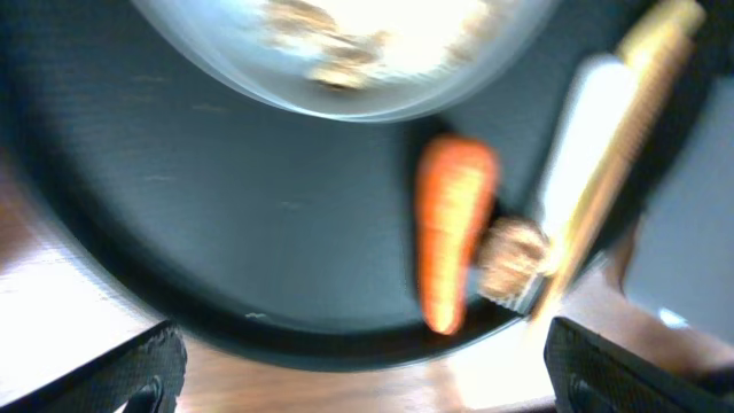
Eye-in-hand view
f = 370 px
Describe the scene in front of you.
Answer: You are looking down at a dark, round tray or pan with a carrot lying in it. A clear or pale rounded dish with some brownish pieces is at the top, and a white object, a small brownish lump and a long tan stick-like object are on the right. The view is blurry, and the dark tips of your gripper show at the bottom corners.
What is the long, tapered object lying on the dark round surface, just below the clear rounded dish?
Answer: It looks like an orange carrot.
Which lies at a shorter distance from the camera: the surface at (424, 381) or the orange carrot at (451, 248)?
Answer: the orange carrot at (451, 248)
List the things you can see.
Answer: A dark round tray or pan, a clear or pale rounded dish with brownish pieces, a carrot, a brownish lump, a white object, a long tan stick-like object, a grey object at the right edge and the dark tips of your gripper.
